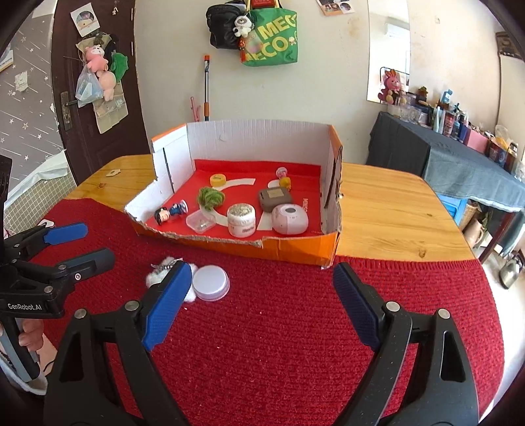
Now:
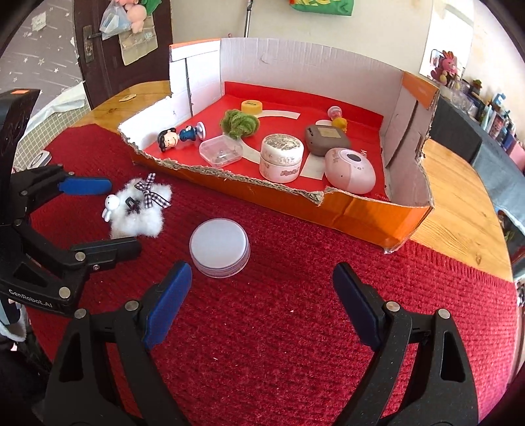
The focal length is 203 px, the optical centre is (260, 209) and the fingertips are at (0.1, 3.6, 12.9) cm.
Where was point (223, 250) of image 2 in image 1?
[212, 282]
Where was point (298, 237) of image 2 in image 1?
[258, 269]
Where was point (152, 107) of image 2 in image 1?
[145, 191]
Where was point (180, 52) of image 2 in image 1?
[159, 143]
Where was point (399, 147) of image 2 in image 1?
[330, 190]
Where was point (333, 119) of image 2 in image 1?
[280, 178]
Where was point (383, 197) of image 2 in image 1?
[317, 231]
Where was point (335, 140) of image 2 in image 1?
[279, 199]
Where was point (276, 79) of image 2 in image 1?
[233, 152]
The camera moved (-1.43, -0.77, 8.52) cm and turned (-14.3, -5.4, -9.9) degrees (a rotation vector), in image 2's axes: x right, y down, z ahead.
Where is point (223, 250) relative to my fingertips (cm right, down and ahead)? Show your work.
In image 1: (212, 282)
Lens distortion: too large to triangulate
Depth ≈ 12.1 cm
Right of the camera = (x − centre x) × depth / focal length = (223 − 260) × 12.1 / 203 = -2.2 cm
Down from the camera = (y − centre y) × depth / focal length = (250 − 209) × 12.1 / 203 = 2.4 cm
Offset = (right, down, depth) − fingertips = (-2.2, 2.4, 12.1) − (0.1, 3.6, 12.9) = (-2.3, -1.2, -0.8) cm
Is that point where the fingertips would close? maybe
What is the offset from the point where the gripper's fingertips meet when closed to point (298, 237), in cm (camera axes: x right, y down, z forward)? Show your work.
In image 1: (258, 269)
Lens distortion: small
Without the rotation = (258, 269) rotated by (14.3, 5.4, 9.9) degrees = (271, 217)
Parallax in x = 271 − 298 = -27 px
Pixels from centre = 271 − 260 = 11 px
Depth = (focal length × move right − pixels from centre × move ahead) / parallax = (203 × (-1.43) − 11 × 8.52) / (-27) = (-290.29 − 93.72) / (-27) = -384.01 / (-27) = 14.2 cm
Right of the camera = (x − centre x) × depth / focal length = (298 − 260) × 14.2 / 203 = 2.7 cm
Down from the camera = (y − centre y) × depth / focal length = (237 − 209) × 14.2 / 203 = 2.0 cm
Offset = (right, down, depth) − fingertips = (2.7, 2.0, 14.2) − (0.1, 3.6, 12.9) = (2.6, -1.6, 1.3) cm
Is that point where the fingertips would close? no
